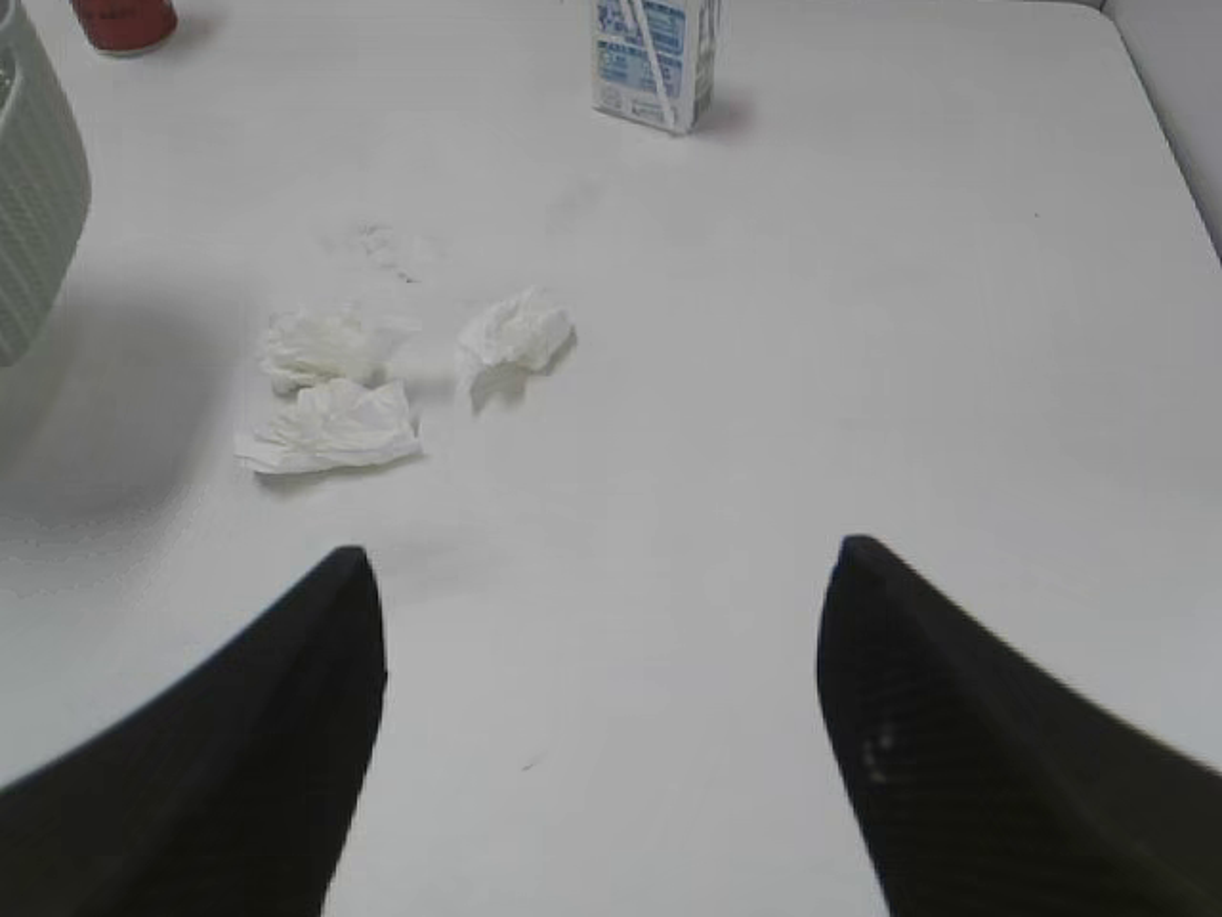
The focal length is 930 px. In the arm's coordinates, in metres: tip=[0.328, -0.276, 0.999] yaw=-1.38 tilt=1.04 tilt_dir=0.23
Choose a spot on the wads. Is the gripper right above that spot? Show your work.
Wads: at (329, 430)
Spot straight below the gripper: (649, 884)
Offset right in the picture ≈ -0.119 m
Offset up in the picture ≈ 0.165 m
Picture right, in the arm's axes = (cos(yaw), sin(yaw)) = (cos(-1.38), sin(-1.38)) = (0.190, -0.982)
Picture up, in the arm's axes = (-sin(yaw), cos(yaw)) = (0.982, 0.190)
Move = offset right × picture right + offset up × picture up = -0.119 × (0.190, -0.982) + 0.165 × (0.982, 0.190) = (0.139, 0.148) m
Goal = tip + move = (0.328, -0.276) + (0.139, 0.148) = (0.467, -0.128) m
Length of the move = √(0.139² + 0.148²) = 0.203 m
Lined up (within 0.02 m)? 0.203 ≥ 0.02, so no
